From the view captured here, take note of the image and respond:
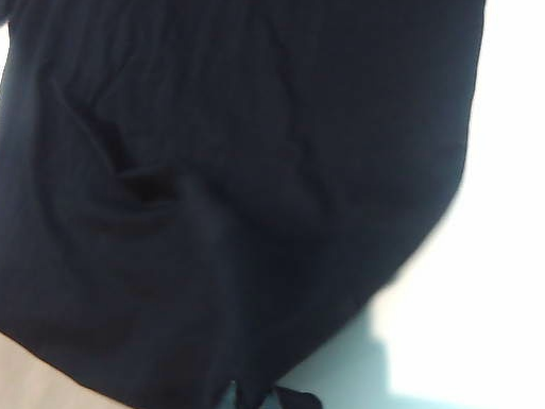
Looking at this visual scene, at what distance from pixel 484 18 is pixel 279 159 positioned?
16.5 cm

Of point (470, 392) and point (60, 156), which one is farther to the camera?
point (60, 156)

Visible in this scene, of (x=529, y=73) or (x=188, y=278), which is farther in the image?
(x=188, y=278)

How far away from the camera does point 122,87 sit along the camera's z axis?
45.4 centimetres

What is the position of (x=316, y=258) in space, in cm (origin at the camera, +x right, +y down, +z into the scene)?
(2.9, 3.6, 31.7)

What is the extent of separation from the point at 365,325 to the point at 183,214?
6.66 inches

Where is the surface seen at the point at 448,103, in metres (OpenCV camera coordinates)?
(0.113, -0.065, 0.307)

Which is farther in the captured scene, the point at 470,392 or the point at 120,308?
the point at 120,308

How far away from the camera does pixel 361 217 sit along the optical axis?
31.3cm

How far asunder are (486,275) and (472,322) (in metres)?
0.03

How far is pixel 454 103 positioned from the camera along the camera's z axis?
305mm

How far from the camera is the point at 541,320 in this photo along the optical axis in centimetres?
25.1

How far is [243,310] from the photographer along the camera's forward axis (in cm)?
31.5

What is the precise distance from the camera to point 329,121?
344 millimetres

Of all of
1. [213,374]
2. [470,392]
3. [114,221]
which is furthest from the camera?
[114,221]

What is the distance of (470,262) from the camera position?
27.5cm

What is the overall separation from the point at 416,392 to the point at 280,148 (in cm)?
18.8

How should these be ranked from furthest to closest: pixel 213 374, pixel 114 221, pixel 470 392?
pixel 114 221 → pixel 213 374 → pixel 470 392

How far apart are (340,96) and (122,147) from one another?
0.20 metres

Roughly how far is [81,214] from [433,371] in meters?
0.32

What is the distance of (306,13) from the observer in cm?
38.0

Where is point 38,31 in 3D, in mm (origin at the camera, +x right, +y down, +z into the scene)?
(-249, -185, 539)

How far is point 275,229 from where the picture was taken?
0.34m
